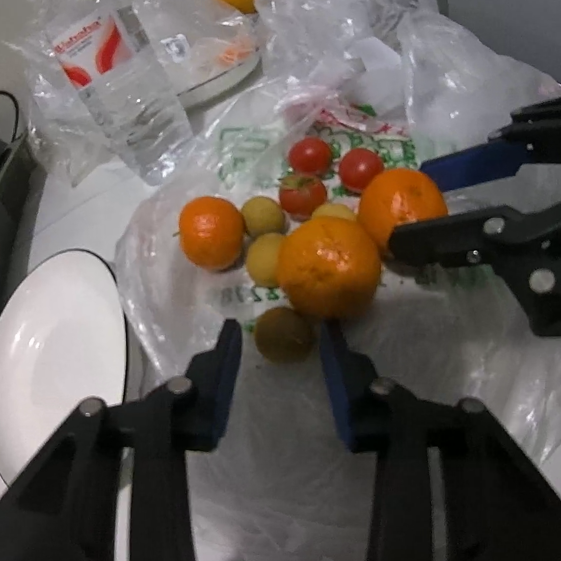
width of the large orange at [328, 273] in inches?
1.7
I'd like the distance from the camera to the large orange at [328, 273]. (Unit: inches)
4.5
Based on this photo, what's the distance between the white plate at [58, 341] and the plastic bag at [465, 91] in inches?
14.0
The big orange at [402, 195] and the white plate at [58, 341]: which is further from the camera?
white plate
